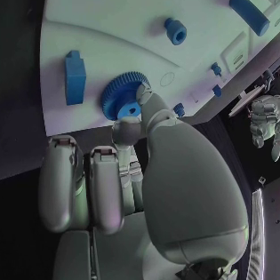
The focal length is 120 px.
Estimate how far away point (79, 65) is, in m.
0.062
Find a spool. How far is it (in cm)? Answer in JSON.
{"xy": [176, 29], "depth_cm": 6.7}
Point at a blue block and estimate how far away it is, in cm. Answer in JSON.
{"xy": [76, 76], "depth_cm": 5.8}
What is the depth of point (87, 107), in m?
0.120
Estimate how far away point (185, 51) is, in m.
0.111
